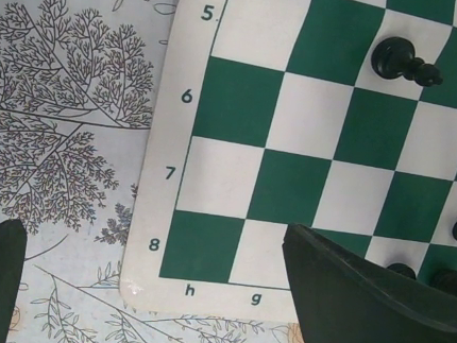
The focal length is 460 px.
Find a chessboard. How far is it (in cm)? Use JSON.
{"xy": [297, 139], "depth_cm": 22.3}
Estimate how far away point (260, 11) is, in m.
0.200
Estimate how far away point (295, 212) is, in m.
0.235
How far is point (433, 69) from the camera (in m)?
0.190
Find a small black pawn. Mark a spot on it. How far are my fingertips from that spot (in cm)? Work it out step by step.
Where the fingertips would meet: at (156, 231), depth ≈ 14.9 cm
Small black pawn: at (396, 63), depth ≈ 20.7 cm
Forward = object depth − fingertip depth = 20.7 − 14.9 = 5.8 cm
Right of the fingertips ≈ 10.9 cm
Down from the fingertips ≈ -6.9 cm
Total distance = √(forward² + right² + down²) = √(5.8² + 10.9² + (-6.9)²) = 14.1 cm
